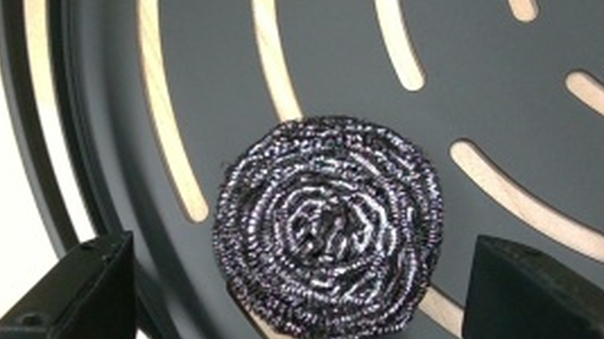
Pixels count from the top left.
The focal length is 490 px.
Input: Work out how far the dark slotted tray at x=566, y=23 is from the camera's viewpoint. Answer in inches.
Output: 6.0 in
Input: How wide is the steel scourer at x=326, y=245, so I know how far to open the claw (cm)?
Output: 5.4 cm
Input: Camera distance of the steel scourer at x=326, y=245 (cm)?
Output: 11.6 cm
